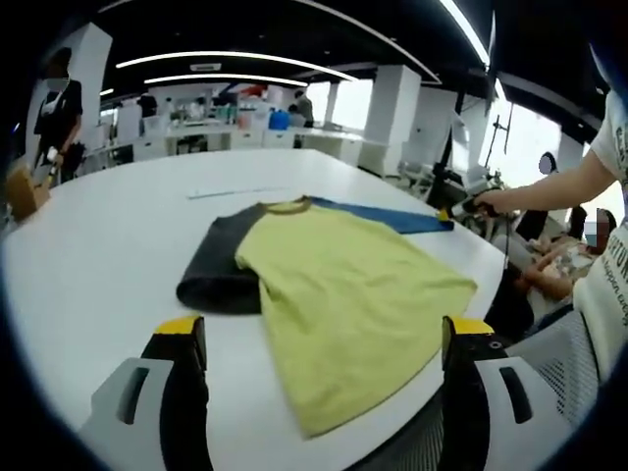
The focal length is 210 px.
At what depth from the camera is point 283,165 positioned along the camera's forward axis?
31.90 inches

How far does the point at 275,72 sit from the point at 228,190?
634.7cm

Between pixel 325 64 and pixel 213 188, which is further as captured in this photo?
pixel 325 64

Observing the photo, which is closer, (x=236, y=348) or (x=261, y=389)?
(x=261, y=389)

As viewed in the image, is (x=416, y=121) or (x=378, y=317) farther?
(x=416, y=121)

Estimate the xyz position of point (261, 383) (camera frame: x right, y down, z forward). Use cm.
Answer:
(-6.0, 14.7, 15.7)

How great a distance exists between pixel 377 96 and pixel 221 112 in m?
4.077

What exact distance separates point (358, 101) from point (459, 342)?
219.43 inches

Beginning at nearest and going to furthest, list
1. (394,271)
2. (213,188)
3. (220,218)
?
(394,271), (220,218), (213,188)

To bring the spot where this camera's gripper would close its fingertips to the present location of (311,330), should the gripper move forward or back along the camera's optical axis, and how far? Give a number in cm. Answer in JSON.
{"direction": "forward", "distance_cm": 9.5}

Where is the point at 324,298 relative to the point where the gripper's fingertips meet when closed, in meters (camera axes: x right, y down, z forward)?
(0.004, 0.036, 0.137)

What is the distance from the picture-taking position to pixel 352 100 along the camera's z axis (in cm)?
459.1

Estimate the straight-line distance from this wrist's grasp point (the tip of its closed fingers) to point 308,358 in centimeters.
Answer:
10.5

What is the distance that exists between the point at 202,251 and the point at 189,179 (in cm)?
42.4

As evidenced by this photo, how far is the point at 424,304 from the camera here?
0.273 meters

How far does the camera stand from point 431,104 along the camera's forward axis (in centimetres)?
352.7

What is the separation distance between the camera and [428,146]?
12.560 ft

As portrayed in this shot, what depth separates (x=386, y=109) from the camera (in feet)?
11.336

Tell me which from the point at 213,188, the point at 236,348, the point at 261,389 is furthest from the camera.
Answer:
the point at 213,188

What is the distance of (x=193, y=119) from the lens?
4.284 metres

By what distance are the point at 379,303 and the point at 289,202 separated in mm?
323

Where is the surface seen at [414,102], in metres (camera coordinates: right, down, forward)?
(1.915, -2.714, 3.435)

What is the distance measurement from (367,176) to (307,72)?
5.856m

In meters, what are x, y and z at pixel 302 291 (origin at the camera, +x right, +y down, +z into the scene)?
(-0.026, 0.077, 0.261)

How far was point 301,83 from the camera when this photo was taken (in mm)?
5172

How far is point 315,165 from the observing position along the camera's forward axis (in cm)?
88.5

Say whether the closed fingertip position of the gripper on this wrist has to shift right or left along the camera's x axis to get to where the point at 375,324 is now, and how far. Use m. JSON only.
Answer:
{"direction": "right", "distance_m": 0.068}
